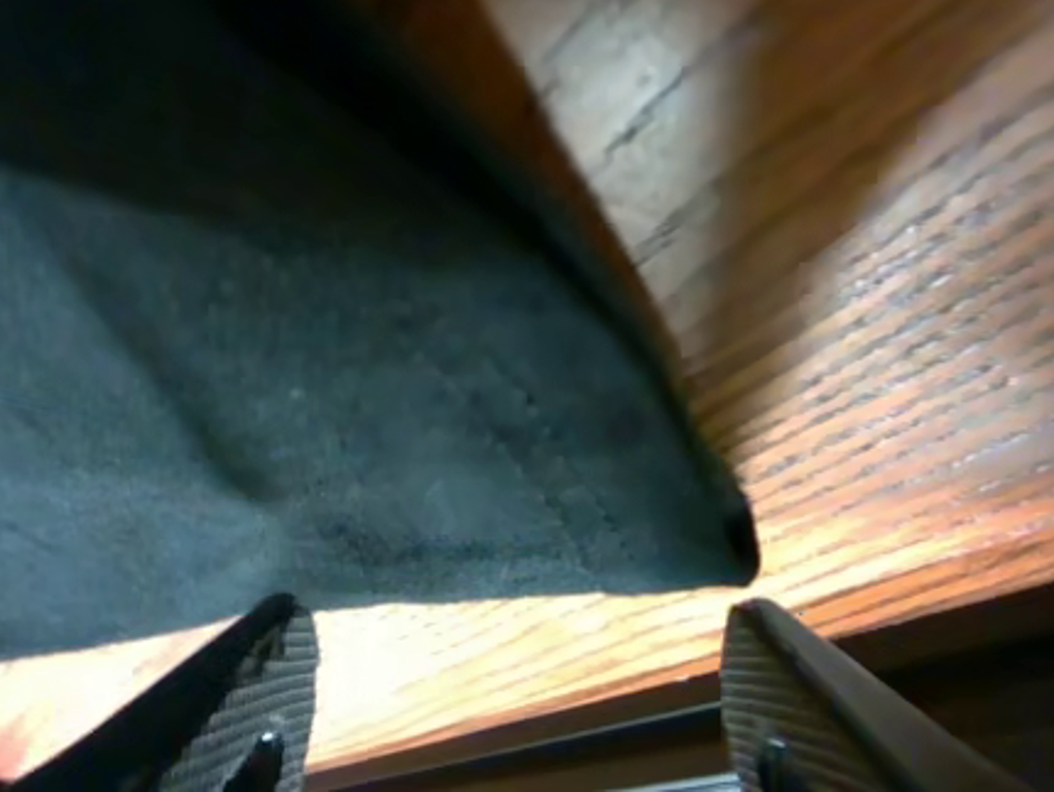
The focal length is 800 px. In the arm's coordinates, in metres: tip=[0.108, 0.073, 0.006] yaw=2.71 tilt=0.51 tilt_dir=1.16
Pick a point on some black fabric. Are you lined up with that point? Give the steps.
Black fabric: at (177, 366)
Going straight down, the gripper lands at: (515, 540)
Gap right in the picture ≈ -0.033 m
Gap up in the picture ≈ 0.033 m
Picture right, in the arm's axes = (cos(yaw), sin(yaw)) = (cos(2.71), sin(2.71)) = (-0.908, 0.418)
Picture up, in the arm's axes = (-sin(yaw), cos(yaw)) = (-0.418, -0.908)
Move = gap right * picture right + gap up * picture up = -0.033 * (-0.908, 0.418) + 0.033 * (-0.418, -0.908) = (0.016, -0.044) m
Target = tip + move = (0.108, 0.073) + (0.016, -0.044) = (0.124, 0.029) m
Length of the move = sqrt(0.016^2 + (-0.044)^2) = 0.047 m
Lined up (within 0.02 m)? 0.047 >= 0.02, so no
